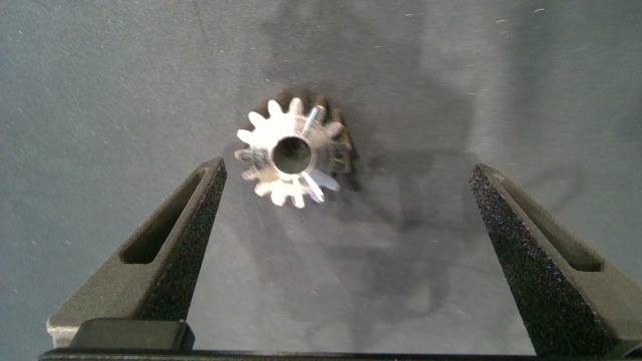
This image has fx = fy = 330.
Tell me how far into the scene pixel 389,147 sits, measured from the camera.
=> 14.8 cm
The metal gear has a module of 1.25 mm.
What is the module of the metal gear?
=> 1.25 mm
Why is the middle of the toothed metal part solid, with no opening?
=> It isn't solid; there is a round hole through its middle.
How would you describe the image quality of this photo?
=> Somewhat grainy and soft
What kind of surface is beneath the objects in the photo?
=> A plain, dark grey surface
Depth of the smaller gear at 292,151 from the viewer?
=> 12.9 cm
